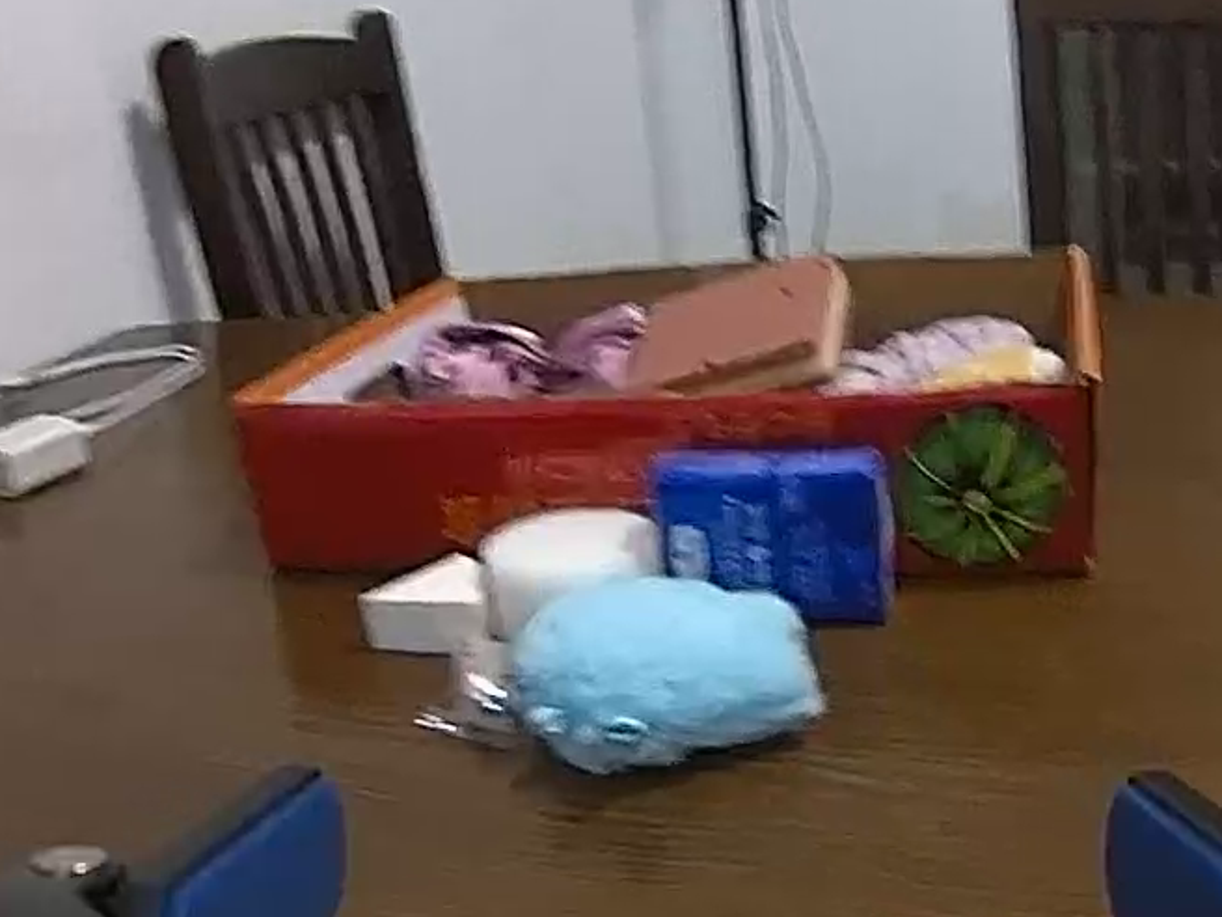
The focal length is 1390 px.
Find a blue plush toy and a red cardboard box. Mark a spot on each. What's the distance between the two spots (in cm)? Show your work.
Blue plush toy: at (649, 670), depth ≈ 37.5 cm
Red cardboard box: at (358, 485), depth ≈ 52.2 cm
Offset across the image ≈ 13.1 cm
Depth offset = 52.2 − 37.5 = 14.7 cm
Total distance = √(offset across the image² + depth offset²) = √(13.1² + 14.7²) = 19.7 cm
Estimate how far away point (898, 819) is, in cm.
35.0
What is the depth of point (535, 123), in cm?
188.5
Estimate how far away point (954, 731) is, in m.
0.387
